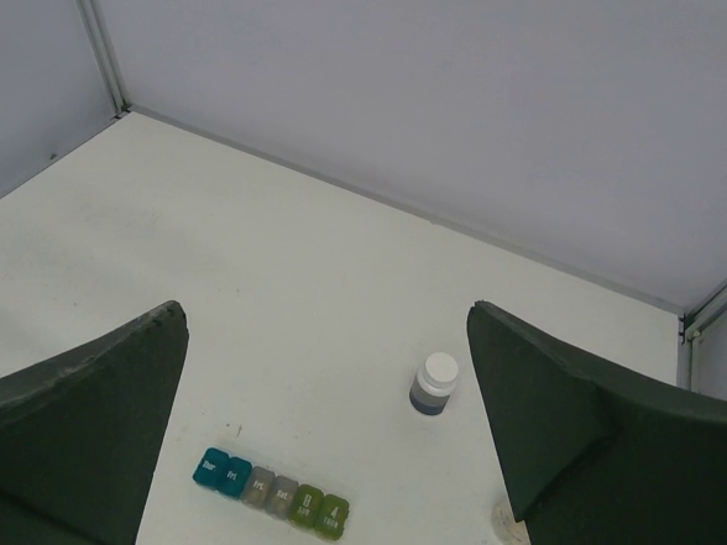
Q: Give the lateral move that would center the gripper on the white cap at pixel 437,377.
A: It comes to 120 mm to the right.
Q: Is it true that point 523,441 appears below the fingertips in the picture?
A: Yes.
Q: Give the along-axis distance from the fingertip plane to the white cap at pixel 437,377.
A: Around 159 mm forward.
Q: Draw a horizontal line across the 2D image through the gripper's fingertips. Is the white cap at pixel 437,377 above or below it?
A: In the 2D image, the white cap at pixel 437,377 is below the gripper's fingertips.
